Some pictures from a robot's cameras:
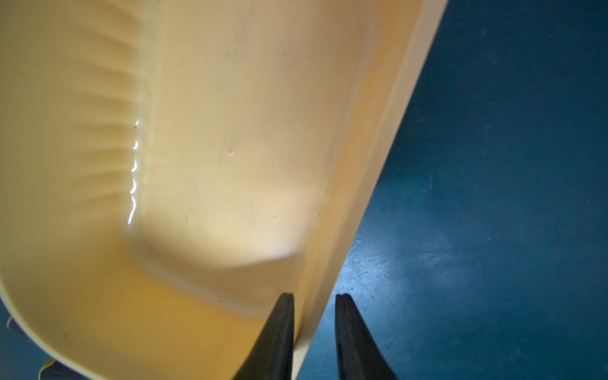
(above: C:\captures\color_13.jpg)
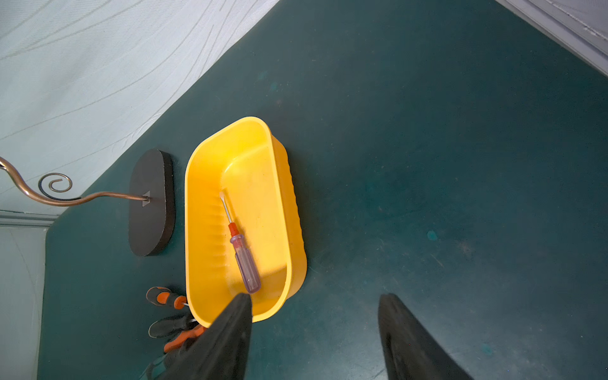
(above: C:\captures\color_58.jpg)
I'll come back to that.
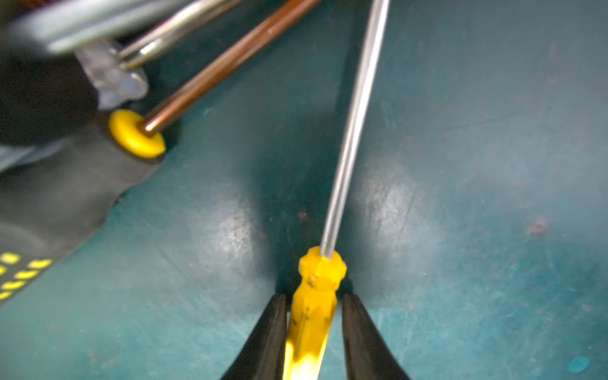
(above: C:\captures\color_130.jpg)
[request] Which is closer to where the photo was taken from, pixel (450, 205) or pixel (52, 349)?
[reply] It looks like pixel (450, 205) is nearer.
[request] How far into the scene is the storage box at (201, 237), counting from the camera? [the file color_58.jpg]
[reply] Its depth is about 32.8 cm.
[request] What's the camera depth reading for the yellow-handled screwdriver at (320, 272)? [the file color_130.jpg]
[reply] The depth is 7.9 cm.
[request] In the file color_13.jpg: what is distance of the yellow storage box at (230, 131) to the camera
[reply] It's about 14.3 cm away.
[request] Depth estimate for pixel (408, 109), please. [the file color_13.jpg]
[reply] It's about 13.1 cm away.
